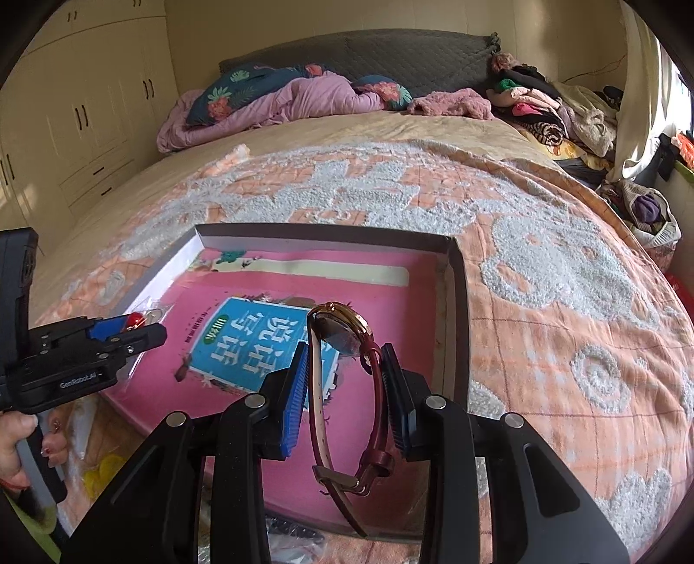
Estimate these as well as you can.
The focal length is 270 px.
Compute the depth of the surface at [417, 456] in camera coordinates.
Answer:
6.1 cm
Say the depth of the surface at [212, 210].
Answer:
39.3 cm
What's the camera's distance to the surface at [224, 362]?
Answer:
18.3 cm
Report the depth value at the surface at [573, 300].
Answer:
19.2 cm
